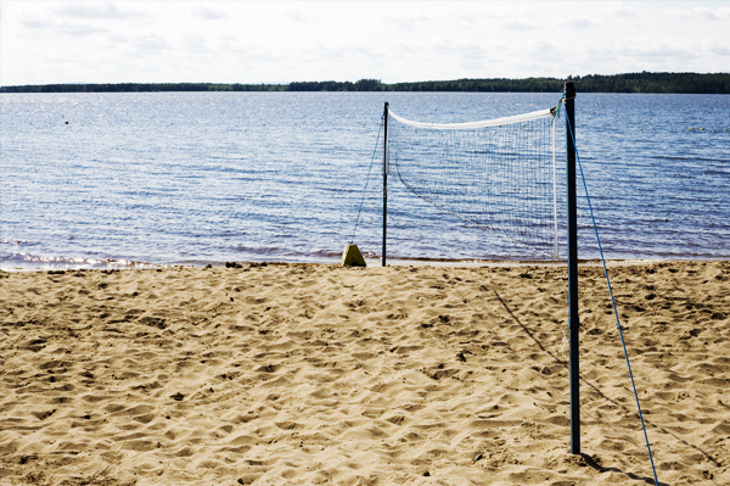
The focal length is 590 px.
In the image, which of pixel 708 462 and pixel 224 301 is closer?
pixel 708 462

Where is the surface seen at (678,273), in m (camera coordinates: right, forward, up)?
(4.98, 9.35, -0.48)

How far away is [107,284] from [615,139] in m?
41.0

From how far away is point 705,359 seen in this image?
241 inches

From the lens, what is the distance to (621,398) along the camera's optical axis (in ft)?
17.4

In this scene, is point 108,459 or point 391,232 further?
point 391,232

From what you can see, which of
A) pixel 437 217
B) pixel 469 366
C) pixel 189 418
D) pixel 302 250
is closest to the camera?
pixel 189 418

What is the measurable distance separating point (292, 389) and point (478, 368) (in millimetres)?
1895

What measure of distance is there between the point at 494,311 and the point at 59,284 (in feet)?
21.0

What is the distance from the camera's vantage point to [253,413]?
201 inches

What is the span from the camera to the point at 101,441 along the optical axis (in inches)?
179

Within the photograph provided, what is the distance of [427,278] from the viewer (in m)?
8.72

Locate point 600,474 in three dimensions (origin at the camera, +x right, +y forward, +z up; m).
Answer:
(1.63, 4.07, -1.60)

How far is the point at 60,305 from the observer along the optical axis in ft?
25.7

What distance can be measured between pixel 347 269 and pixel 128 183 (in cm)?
1646

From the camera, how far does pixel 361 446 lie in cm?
453

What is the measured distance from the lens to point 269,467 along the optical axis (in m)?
4.23

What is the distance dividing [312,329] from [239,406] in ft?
6.16

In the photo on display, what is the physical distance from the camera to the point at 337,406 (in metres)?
5.23

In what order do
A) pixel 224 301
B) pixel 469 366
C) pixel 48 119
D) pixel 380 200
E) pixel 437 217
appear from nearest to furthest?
pixel 469 366
pixel 224 301
pixel 437 217
pixel 380 200
pixel 48 119

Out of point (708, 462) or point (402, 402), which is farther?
point (402, 402)

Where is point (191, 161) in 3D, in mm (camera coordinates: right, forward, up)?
(-8949, 30375, 4208)

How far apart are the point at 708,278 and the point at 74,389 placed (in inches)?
341
